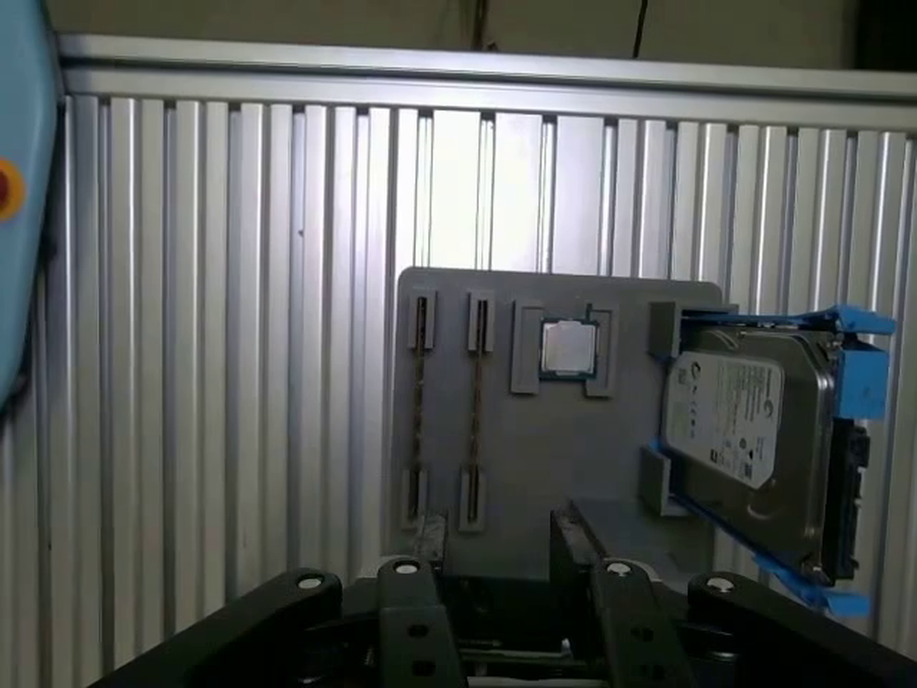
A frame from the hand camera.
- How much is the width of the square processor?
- 3.4 cm.
